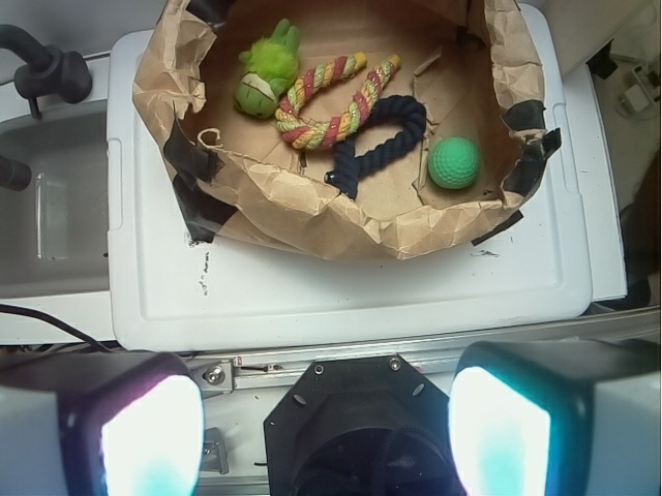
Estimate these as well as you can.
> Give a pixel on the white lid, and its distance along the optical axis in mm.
(341,284), 279 millimetres
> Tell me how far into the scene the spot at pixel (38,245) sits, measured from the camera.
311 millimetres
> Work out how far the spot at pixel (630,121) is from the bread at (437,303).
no bread in view
